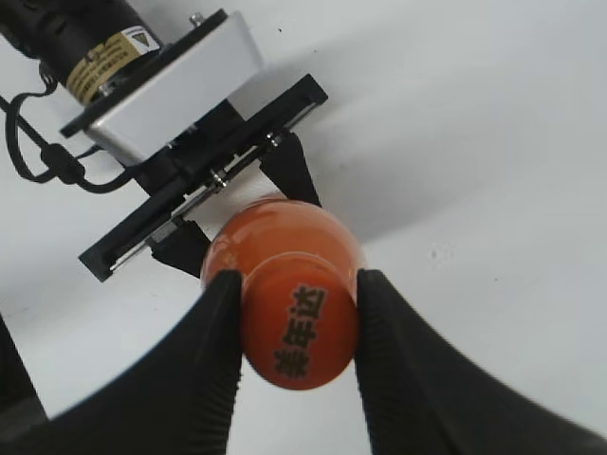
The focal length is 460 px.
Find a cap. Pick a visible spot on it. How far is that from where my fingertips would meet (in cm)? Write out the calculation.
Where the fingertips would meet: at (301, 307), depth ~ 12.1 cm
Cap: at (299, 327), depth ~ 10.9 cm
Forward = object depth - fingertip depth = 10.9 - 12.1 = -1.2 cm
Right of the fingertips ~ 0.0 cm
Down from the fingertips ~ 0.2 cm
Total distance = sqrt(forward**2 + right**2 + down**2) = sqrt((-1.2)**2 + 0.0**2 + 0.2**2) = 1.2 cm
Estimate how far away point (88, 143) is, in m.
0.324
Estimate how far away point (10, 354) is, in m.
0.336
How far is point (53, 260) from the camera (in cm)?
32.9
